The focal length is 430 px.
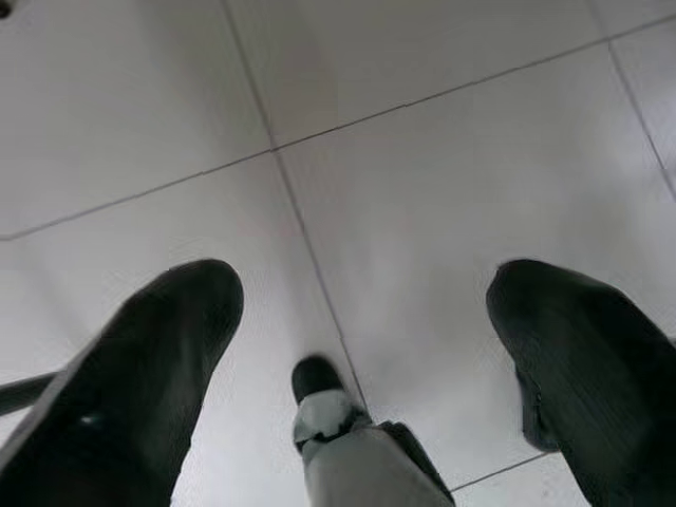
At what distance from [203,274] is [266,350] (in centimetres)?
55.7

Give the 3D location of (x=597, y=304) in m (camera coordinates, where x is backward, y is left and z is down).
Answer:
(-0.070, -0.042, 0.008)

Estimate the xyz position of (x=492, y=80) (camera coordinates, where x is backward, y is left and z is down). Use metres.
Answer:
(-0.743, -0.259, -0.299)

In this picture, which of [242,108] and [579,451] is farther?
[242,108]

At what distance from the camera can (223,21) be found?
0.716 metres

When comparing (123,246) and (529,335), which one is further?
(123,246)

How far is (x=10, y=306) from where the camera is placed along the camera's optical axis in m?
0.619

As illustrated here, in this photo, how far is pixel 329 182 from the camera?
66.1 cm

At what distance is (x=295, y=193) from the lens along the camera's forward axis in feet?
2.156

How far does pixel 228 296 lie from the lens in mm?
94

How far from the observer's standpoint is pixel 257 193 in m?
0.654

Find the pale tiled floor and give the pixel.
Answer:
(421, 158)

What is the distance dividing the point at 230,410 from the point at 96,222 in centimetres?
34.3

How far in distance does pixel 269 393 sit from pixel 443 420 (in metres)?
0.252

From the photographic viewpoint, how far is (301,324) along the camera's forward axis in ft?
2.065

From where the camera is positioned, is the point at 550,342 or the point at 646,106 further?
the point at 646,106

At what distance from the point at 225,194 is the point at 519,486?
23.97 inches

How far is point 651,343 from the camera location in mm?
63
